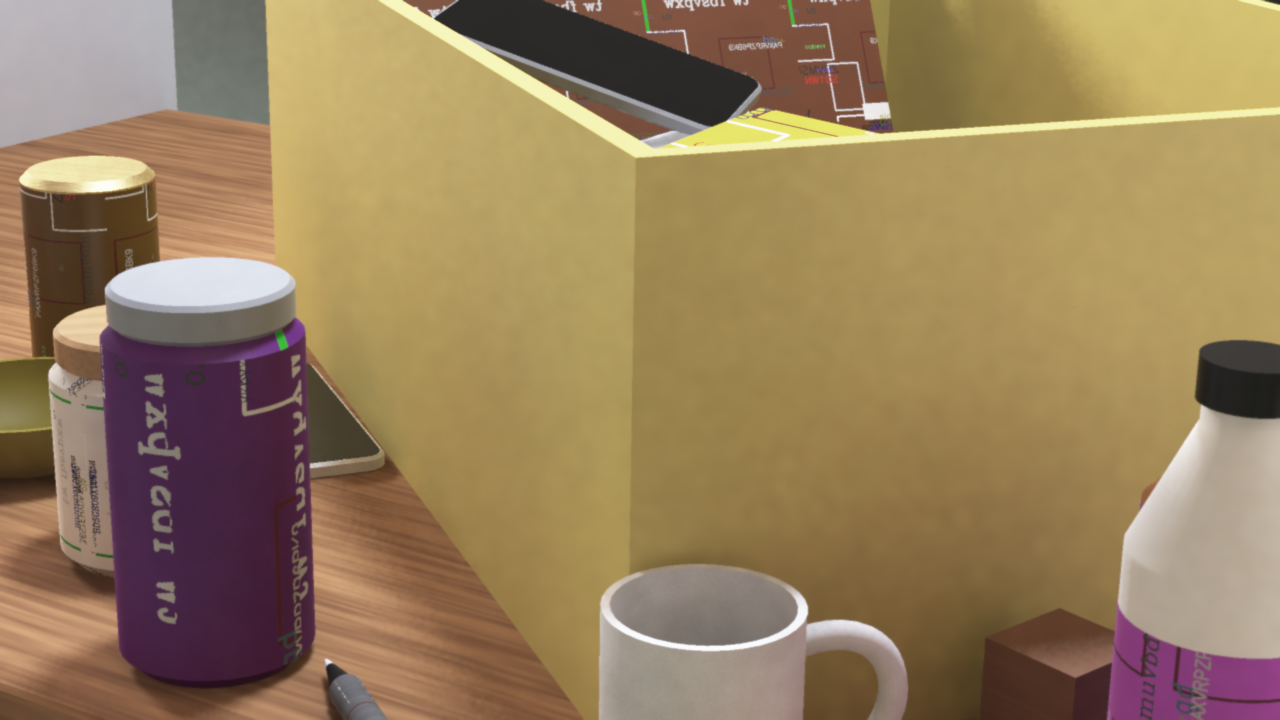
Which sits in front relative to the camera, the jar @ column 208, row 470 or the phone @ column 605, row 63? For the jar @ column 208, row 470 versus the phone @ column 605, row 63, closer to the camera is the jar.
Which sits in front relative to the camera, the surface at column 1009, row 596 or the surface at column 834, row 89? For the surface at column 1009, row 596 versus the surface at column 834, row 89, closer to the camera is the surface at column 1009, row 596.
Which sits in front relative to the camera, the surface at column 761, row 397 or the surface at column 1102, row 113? For the surface at column 761, row 397 versus the surface at column 1102, row 113, closer to the camera is the surface at column 761, row 397.
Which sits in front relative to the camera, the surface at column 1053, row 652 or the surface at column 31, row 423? For the surface at column 1053, row 652 versus the surface at column 31, row 423, closer to the camera is the surface at column 1053, row 652.
